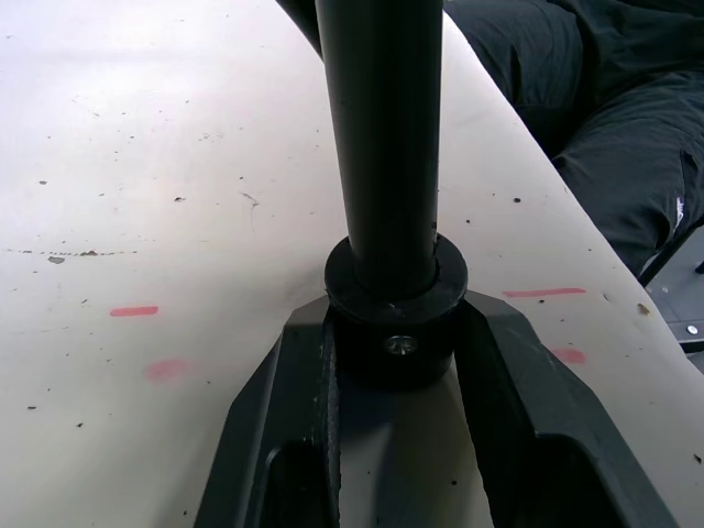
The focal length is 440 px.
The spot at (251, 184) appears at a camera distance of 144 mm.
In this image, the depth of the spot at (501, 310) is roughly 78 mm.
distance from the spot at (342, 122) to the spot at (153, 182) is roughly 105 mm
The spot at (118, 487) is at a depth of 82 mm.
When the spot at (45, 262) and the spot at (153, 182) are compared by distance to the camera, the closer is the spot at (45, 262).
The direct distance between the spot at (45, 262) and the spot at (118, 487) works out to 71 mm.
